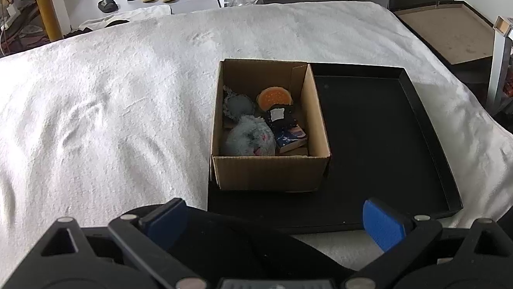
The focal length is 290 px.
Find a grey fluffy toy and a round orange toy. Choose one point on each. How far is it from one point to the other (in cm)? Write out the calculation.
Grey fluffy toy: pixel (252, 137), depth ≈ 38.3 cm
Round orange toy: pixel (271, 96), depth ≈ 46.4 cm
Offset in the image plane ≈ 6.8 cm
Depth offset = 46.4 − 38.3 = 8.1 cm
Straight-line distance = √(offset in the image plane² + depth offset²) = √(6.8² + 8.1²) = 10.6 cm
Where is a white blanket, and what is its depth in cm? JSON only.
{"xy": [94, 126], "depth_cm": 46.5}
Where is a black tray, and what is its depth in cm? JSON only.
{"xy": [388, 154], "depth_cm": 45.8}
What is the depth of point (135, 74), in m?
0.571
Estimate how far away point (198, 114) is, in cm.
49.2
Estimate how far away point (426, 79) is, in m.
0.606
